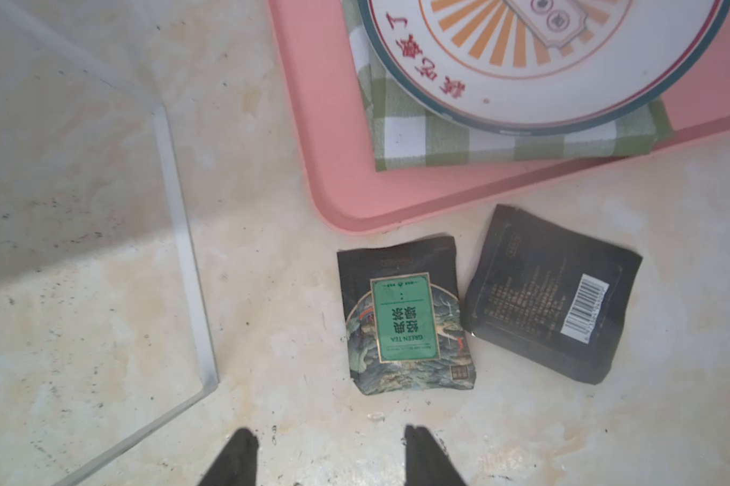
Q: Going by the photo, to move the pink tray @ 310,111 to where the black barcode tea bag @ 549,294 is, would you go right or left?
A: right
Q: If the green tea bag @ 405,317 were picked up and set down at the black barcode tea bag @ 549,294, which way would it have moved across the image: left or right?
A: right
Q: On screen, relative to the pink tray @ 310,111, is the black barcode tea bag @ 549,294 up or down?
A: down
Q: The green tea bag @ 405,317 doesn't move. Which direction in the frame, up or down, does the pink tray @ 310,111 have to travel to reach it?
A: down
